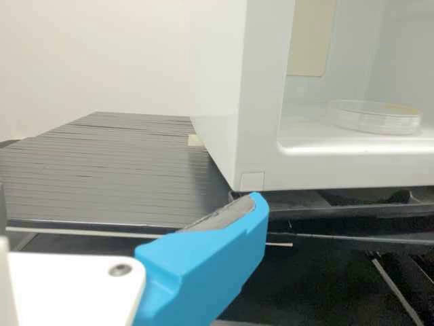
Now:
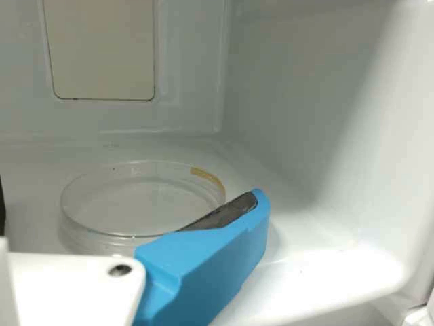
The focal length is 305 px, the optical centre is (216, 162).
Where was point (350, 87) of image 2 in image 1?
out of view
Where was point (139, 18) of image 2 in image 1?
[324, 21]
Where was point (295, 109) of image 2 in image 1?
out of view
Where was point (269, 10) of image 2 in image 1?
[423, 13]
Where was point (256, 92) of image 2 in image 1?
[408, 66]
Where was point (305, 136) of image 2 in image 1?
out of view
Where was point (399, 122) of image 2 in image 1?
out of view
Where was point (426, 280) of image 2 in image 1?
out of view
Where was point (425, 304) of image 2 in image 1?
out of view
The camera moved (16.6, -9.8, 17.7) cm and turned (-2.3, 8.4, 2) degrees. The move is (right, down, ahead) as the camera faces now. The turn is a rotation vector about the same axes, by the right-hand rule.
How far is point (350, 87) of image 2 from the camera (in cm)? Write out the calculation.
Match in image 1: out of view, so can't triangulate
Depth ~ 18.3 cm
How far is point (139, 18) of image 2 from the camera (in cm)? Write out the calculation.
Match in image 1: (324, 21)
Lens distortion: small
Without the rotation = (324, 21) rotated by (2.3, -8.4, -2) degrees = (272, 9)
Shift in x = 272 - 139 = 133 px
Pixels from centre = 272 - 216 = 56 px
Depth = (focal length * move right - pixels from centre * move ahead) / shift = (305 * 16.6 - 56 * 17.7) / 133 = (5063 - 991.2) / 133 = 4071.8 / 133 = 30.6 cm
